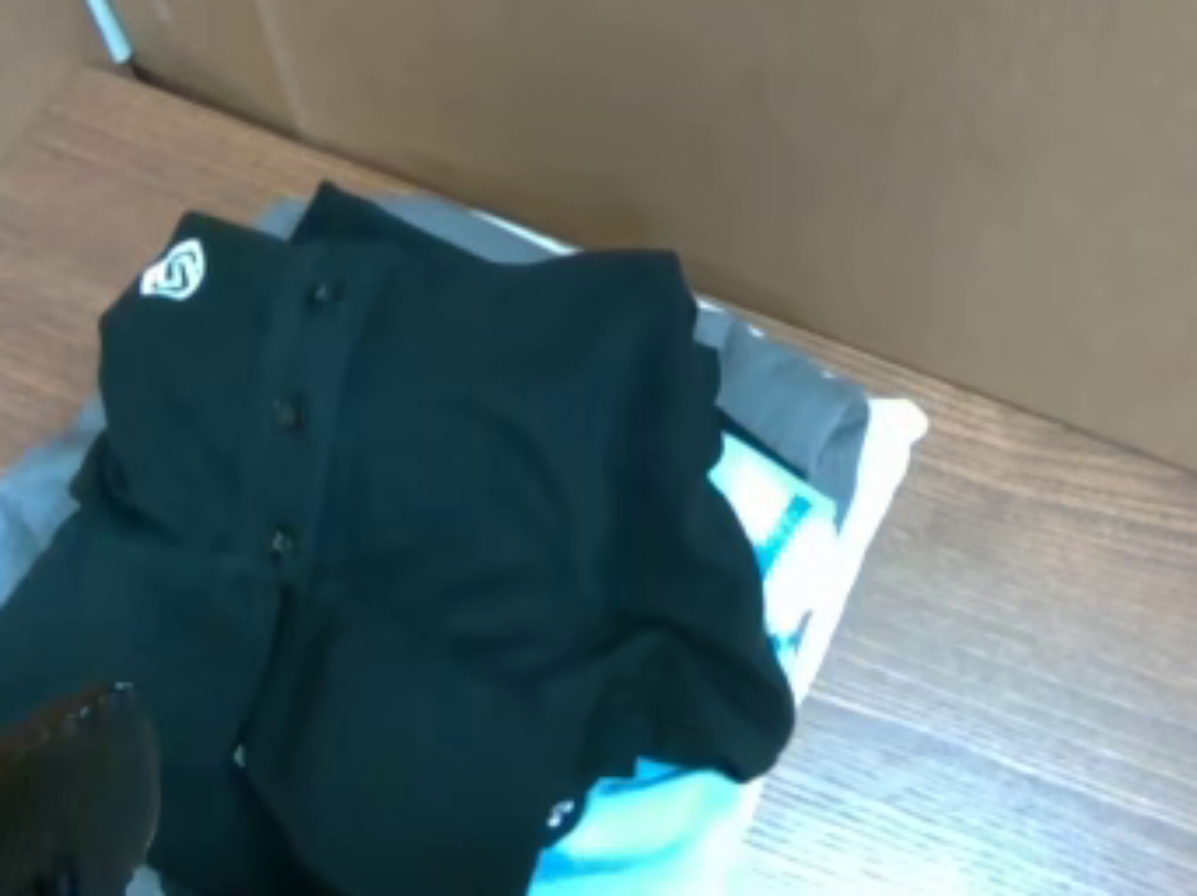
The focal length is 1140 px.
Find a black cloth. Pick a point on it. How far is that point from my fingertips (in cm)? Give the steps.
Where the fingertips would meet: pixel (689, 749), depth ≈ 9.5 cm
Black cloth: pixel (397, 565), depth ≈ 33.3 cm
Forward = object depth − fingertip depth = 33.3 − 9.5 = 23.8 cm
Right of the fingertips ≈ -8.8 cm
Down from the fingertips ≈ 3.0 cm
Straight-line distance = √(forward² + right² + down²) = √(23.8² + (-8.8)² + 3.0²) = 25.6 cm
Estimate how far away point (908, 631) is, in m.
0.500
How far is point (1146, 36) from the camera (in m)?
0.344
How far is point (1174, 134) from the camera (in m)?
0.373
